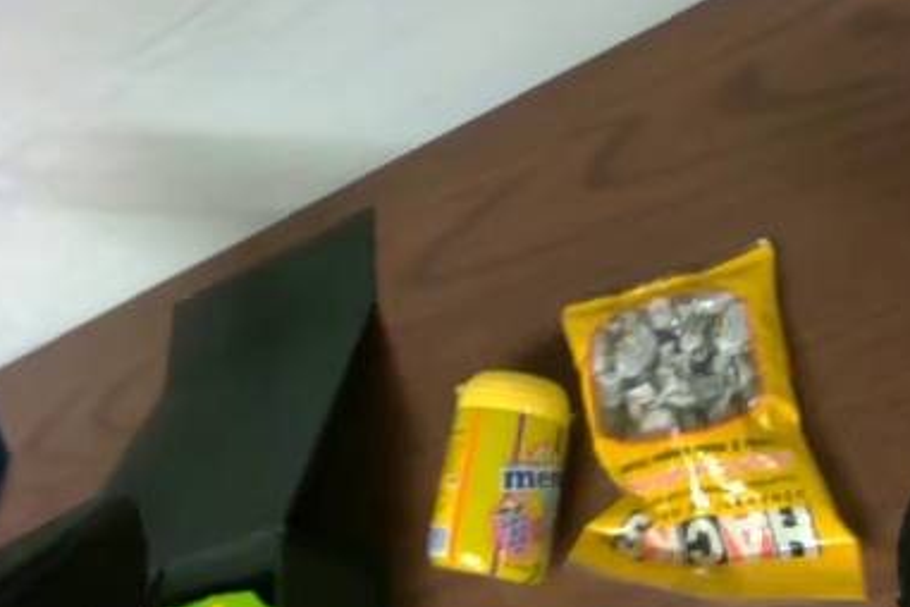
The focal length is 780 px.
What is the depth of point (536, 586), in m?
0.376
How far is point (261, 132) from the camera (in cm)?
56.4
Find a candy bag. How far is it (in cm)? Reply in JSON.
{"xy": [722, 529], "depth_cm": 31.9}
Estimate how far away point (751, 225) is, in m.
0.401
